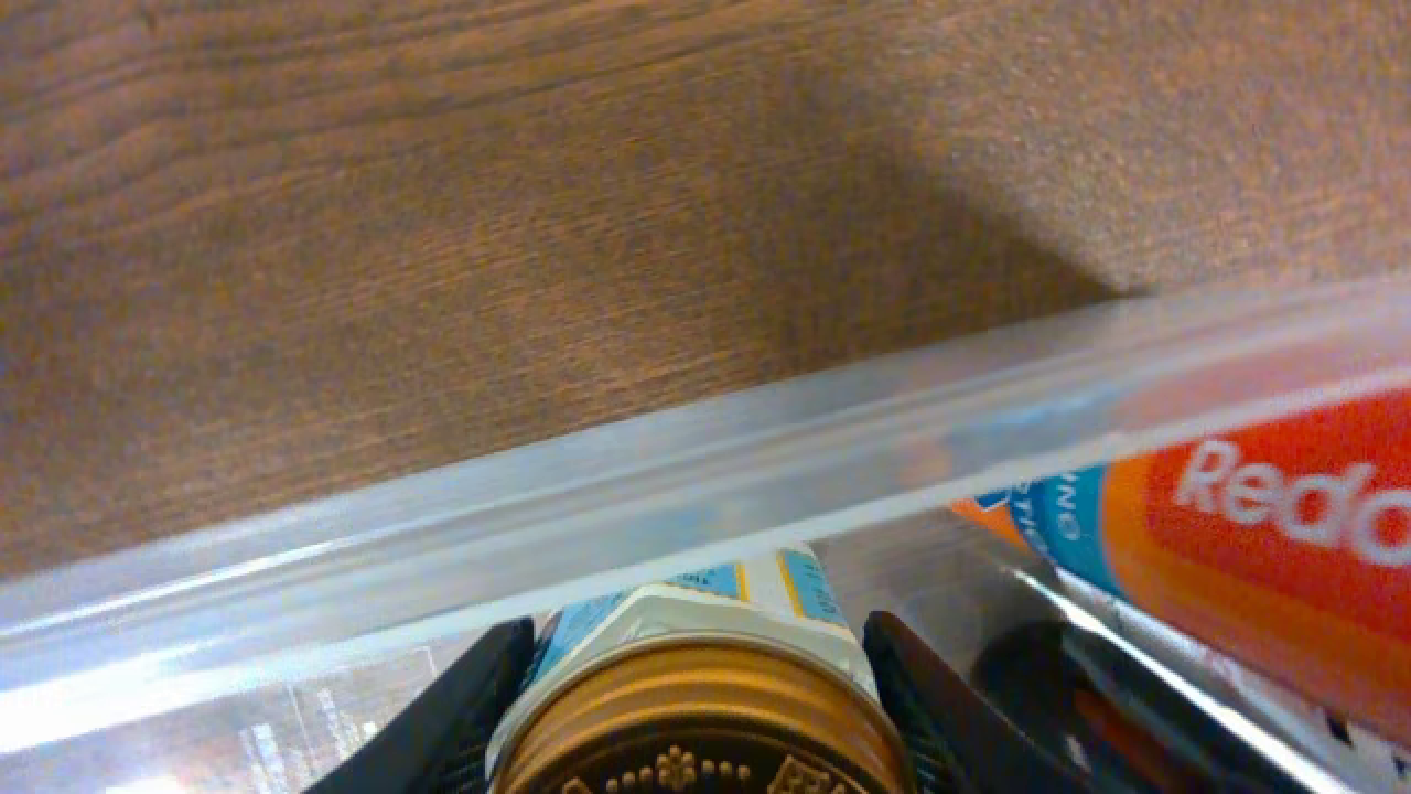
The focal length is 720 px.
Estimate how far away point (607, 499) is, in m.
0.15
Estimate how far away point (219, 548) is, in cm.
14.4
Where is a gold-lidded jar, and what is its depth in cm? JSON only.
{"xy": [697, 713], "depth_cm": 6.4}
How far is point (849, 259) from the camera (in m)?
0.14
